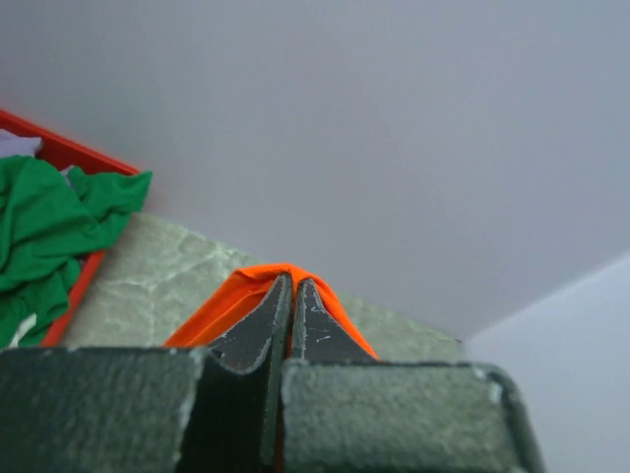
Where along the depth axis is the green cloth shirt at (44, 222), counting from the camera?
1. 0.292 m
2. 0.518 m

2

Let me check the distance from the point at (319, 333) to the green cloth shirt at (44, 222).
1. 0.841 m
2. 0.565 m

2

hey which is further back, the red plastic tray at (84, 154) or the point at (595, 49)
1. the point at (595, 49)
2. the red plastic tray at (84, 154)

2

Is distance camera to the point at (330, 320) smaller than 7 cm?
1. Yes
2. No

2

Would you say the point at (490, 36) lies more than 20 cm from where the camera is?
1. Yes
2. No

1

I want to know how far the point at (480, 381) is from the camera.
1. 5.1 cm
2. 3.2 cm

2

